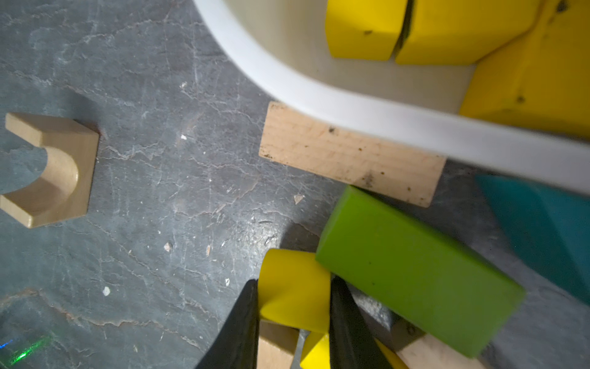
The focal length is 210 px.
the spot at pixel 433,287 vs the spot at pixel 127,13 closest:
spot at pixel 433,287
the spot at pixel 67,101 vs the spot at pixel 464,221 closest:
spot at pixel 464,221
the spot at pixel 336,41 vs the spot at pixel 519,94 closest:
spot at pixel 519,94
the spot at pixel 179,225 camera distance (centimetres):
13.2
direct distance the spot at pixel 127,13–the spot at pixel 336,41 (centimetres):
13.4
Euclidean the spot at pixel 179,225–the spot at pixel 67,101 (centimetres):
11.8
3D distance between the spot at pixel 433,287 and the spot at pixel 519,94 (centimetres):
5.8
